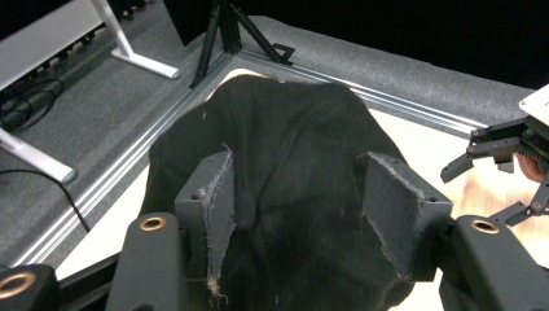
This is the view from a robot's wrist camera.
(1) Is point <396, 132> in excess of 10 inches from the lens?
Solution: yes
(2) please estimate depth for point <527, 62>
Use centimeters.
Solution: about 107 centimeters
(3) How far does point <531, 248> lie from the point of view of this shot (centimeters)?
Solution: about 37 centimeters
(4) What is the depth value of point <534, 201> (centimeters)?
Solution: about 28 centimeters
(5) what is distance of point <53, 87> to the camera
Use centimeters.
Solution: about 156 centimeters
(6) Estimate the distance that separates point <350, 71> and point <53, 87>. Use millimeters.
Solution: about 1629 millimeters
